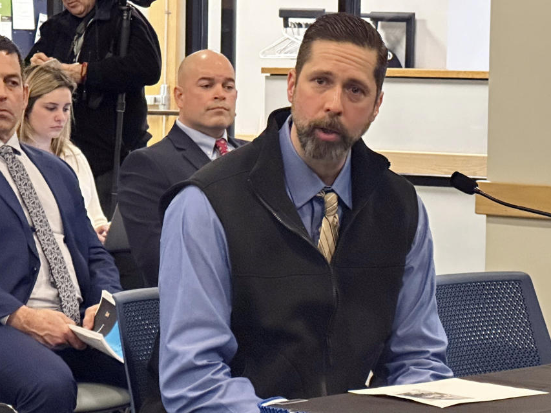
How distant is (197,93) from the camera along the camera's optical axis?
611 centimetres

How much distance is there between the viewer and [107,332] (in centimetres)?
465

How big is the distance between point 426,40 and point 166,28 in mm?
1657

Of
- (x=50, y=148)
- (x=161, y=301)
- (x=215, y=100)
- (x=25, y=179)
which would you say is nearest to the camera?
(x=161, y=301)

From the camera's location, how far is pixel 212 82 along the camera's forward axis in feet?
20.3

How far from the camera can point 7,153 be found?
202 inches

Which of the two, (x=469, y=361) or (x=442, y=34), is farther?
(x=442, y=34)

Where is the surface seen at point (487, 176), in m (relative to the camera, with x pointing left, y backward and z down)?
(-0.73, -5.92, -0.10)

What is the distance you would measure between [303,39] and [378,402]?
1.22m

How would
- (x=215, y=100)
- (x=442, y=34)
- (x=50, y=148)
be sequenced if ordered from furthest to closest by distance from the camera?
(x=442, y=34)
(x=50, y=148)
(x=215, y=100)

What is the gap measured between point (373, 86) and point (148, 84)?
448cm

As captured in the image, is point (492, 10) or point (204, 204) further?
point (492, 10)

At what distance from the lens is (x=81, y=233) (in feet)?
17.4

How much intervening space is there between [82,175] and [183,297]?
14.5ft

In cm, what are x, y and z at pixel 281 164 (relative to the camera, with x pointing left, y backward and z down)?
(-1, -310, -8)

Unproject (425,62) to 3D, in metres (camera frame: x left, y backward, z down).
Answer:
(-0.90, -10.24, -0.86)

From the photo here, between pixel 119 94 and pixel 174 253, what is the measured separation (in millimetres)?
4718

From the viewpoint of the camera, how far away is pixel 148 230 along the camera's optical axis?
5.51 m

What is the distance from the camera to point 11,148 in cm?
515

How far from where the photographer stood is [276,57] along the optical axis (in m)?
9.29

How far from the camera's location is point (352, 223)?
313cm

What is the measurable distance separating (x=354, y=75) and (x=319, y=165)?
7.1 inches
